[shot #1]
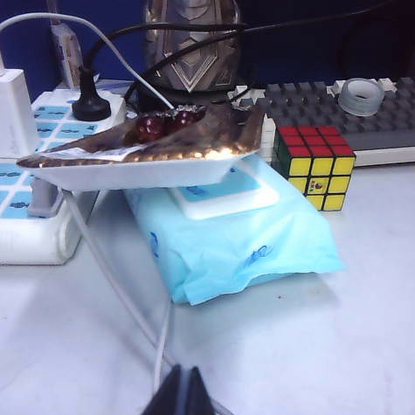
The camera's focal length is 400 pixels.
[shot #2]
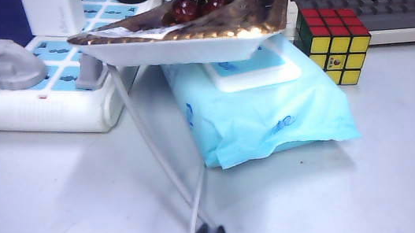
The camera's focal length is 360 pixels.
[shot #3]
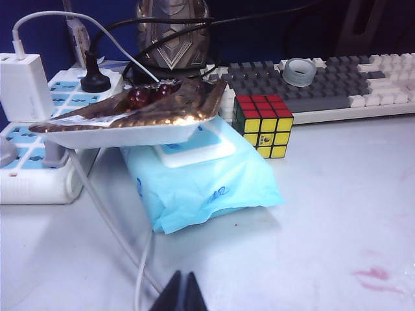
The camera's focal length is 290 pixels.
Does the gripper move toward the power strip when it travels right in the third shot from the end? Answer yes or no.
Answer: no
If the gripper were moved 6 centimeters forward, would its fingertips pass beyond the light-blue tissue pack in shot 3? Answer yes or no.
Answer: no
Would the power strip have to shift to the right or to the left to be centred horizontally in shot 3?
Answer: right
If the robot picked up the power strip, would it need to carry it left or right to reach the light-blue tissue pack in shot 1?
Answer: right
